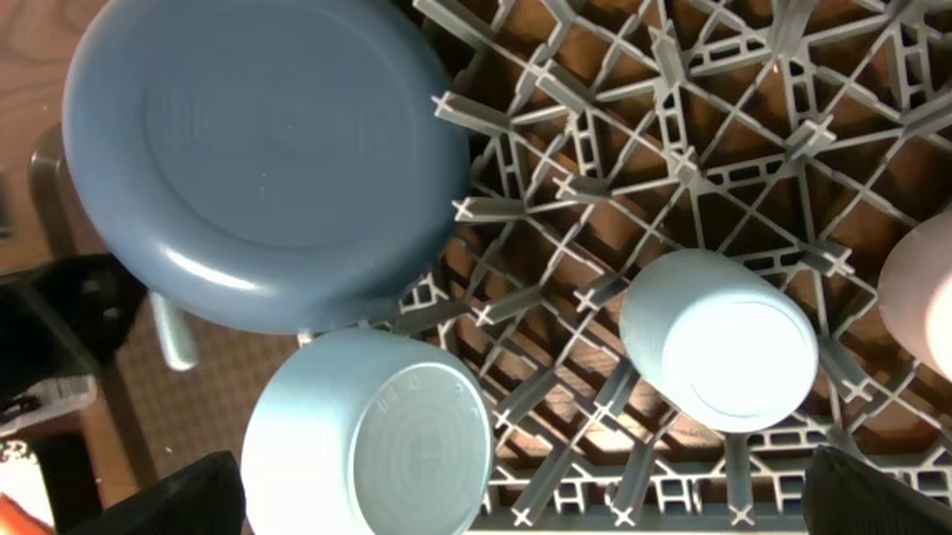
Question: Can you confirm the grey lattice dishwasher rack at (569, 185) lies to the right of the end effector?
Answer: Yep

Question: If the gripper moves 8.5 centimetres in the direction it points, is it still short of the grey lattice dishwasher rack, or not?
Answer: Yep

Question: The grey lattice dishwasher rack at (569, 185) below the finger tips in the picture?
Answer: Nope

